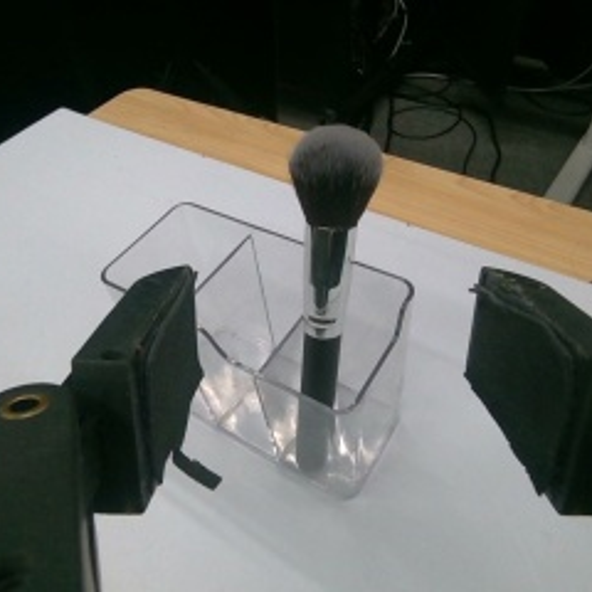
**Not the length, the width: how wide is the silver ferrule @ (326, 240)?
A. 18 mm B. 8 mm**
A

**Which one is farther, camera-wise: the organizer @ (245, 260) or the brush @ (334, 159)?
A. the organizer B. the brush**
A

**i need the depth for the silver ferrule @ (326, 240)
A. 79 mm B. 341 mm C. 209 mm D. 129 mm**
C

